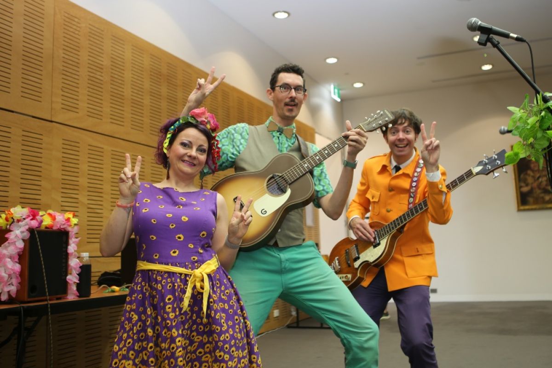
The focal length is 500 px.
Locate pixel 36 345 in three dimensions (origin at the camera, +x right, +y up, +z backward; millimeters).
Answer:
(-1616, -1086, -3400)

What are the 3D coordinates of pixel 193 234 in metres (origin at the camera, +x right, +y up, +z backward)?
(-0.33, -0.20, -2.02)

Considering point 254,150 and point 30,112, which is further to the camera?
point 30,112

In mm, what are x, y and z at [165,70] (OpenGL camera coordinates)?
(-1070, 1101, -4902)

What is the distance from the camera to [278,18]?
6.40 metres

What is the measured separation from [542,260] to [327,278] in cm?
766

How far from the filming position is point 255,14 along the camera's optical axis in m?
6.27

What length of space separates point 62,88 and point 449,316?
5.86 m

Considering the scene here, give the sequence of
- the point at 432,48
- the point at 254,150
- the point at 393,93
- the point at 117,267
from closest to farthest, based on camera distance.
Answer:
the point at 254,150 < the point at 117,267 < the point at 432,48 < the point at 393,93

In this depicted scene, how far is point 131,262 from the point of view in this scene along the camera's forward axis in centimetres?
356

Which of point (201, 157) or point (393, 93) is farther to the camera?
point (393, 93)

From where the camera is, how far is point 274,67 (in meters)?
7.36

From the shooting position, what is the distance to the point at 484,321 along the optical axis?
21.4ft

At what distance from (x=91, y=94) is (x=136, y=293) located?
8.42 ft

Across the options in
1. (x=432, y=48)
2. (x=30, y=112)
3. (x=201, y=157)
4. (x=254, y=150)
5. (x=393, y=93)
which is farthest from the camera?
(x=393, y=93)

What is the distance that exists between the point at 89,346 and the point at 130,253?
2.90ft

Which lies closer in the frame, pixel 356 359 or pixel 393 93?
pixel 356 359

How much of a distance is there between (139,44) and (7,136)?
166cm

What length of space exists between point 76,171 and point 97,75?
0.83 m

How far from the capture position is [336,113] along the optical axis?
9961 millimetres

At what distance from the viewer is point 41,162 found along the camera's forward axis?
140 inches

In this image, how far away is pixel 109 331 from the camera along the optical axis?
4.04 metres

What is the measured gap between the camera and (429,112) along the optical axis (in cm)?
970
